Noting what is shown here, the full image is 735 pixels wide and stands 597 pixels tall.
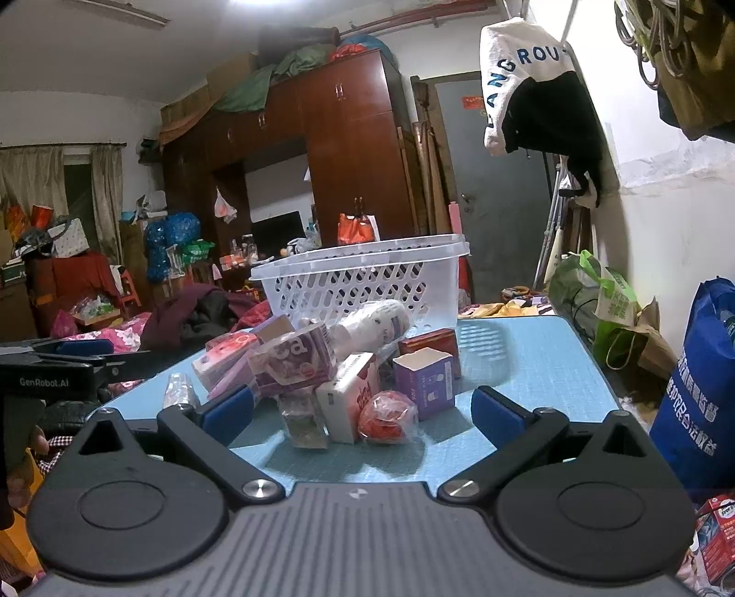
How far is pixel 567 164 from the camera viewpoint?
1.04 m

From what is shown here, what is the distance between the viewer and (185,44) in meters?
2.32

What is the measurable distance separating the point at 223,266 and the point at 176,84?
244.0 centimetres

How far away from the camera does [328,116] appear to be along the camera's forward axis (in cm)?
241.1

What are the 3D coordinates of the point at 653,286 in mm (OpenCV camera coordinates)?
(846, -62, 735)

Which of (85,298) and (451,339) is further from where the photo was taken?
(85,298)

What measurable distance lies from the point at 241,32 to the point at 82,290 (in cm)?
289.7

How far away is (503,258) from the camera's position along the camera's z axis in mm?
2542

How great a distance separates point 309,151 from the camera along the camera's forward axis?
2552 millimetres

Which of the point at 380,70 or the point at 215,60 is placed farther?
the point at 215,60

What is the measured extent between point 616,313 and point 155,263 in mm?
3605

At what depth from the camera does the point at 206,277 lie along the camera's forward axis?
3.08 meters

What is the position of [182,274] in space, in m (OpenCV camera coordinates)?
(-1.718, -0.310, 2.923)

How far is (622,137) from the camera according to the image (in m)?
0.76

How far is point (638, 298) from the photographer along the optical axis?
0.86 m

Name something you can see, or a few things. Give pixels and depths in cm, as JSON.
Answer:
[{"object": "table", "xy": [528, 368], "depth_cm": 32.3}, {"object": "basket", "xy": [368, 285], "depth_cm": 39.5}]

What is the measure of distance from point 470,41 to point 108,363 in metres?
3.37

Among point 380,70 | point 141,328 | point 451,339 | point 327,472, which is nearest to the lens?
point 327,472
